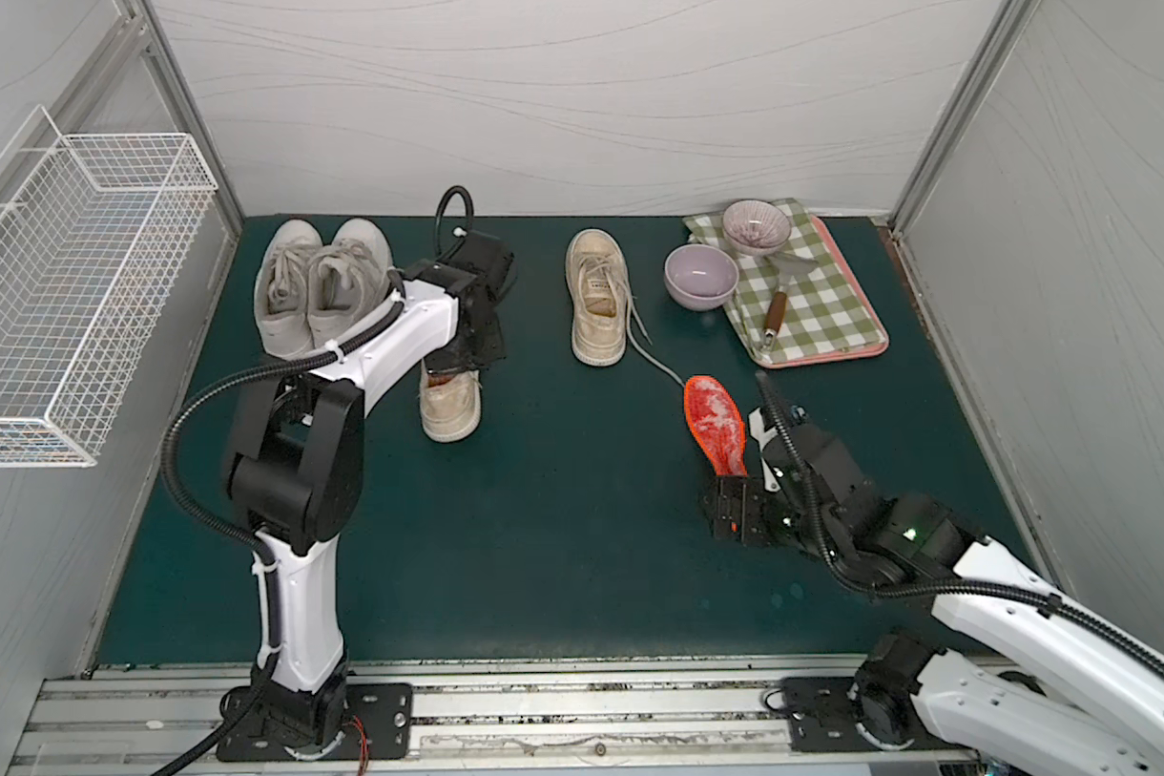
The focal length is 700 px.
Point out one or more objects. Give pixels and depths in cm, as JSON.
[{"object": "beige sneaker with red insole", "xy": [595, 260], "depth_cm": 107.9}, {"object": "lilac ceramic bowl", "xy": [698, 276], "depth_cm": 112.5}, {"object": "green white checkered cloth", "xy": [809, 318], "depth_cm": 109.6}, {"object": "wooden handled metal spatula", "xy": [789, 269], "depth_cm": 113.6}]
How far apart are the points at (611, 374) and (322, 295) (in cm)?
44.7
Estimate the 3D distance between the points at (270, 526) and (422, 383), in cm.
41.3
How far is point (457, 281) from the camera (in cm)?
70.2
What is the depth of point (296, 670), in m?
0.621
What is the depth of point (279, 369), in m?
0.510
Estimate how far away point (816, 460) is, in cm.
59.3
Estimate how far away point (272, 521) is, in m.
0.530
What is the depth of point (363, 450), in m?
0.555
